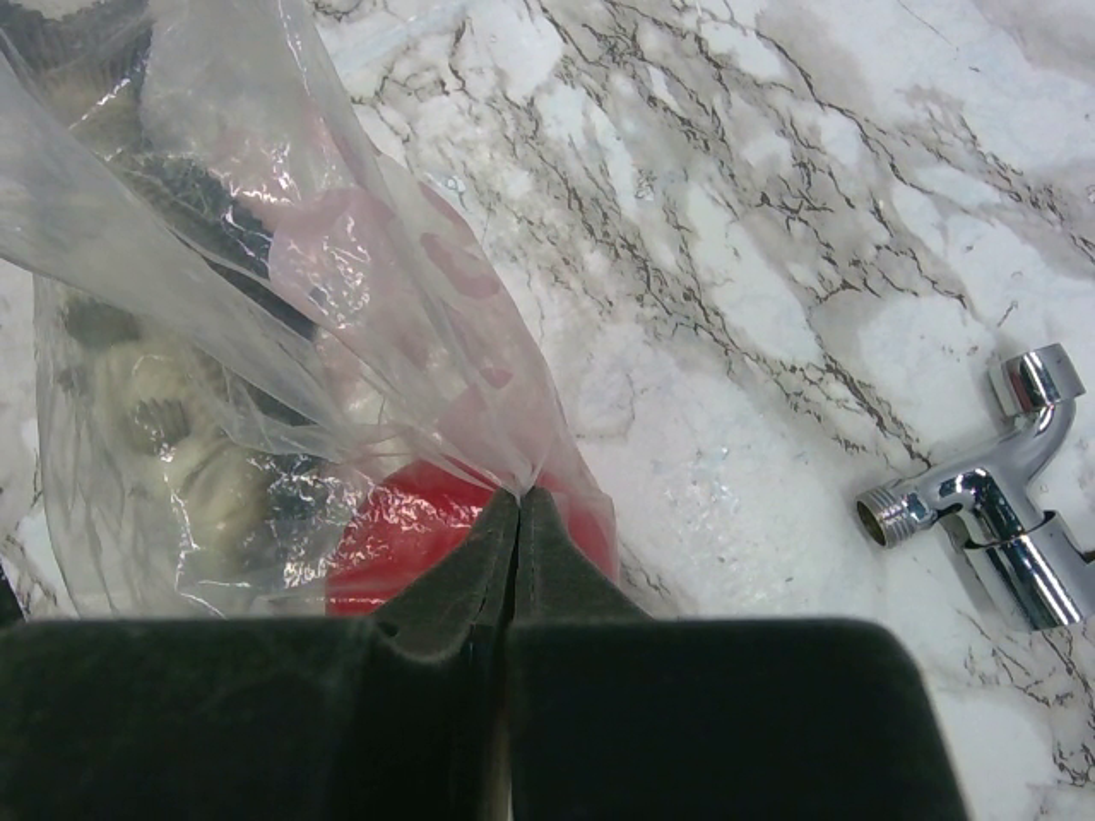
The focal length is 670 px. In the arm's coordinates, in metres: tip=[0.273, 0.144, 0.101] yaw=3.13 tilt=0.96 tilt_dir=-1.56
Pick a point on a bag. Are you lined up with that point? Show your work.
Bag: pixel (295, 380)
Where the gripper would land, going straight down: (545, 491)
Offset right in the picture ≈ -0.081 m
Offset up in the picture ≈ 0.038 m
Picture right, in the arm's axes = (cos(yaw), sin(yaw)) = (cos(3.13), sin(3.13)) = (-1.000, 0.012)
Picture up, in the arm's axes = (-sin(yaw), cos(yaw)) = (-0.012, -1.000)
Move = offset right * picture right + offset up * picture up = -0.081 * (-1.000, 0.012) + 0.038 * (-0.012, -1.000) = (0.081, -0.039) m
Goal = tip + move = (0.273, 0.144) + (0.081, -0.039) = (0.354, 0.105) m
Distance to move = sqrt(0.081^2 + (-0.039)^2) = 0.090 m
Lined up (within 0.02 m)? 0.090 >= 0.02, so no
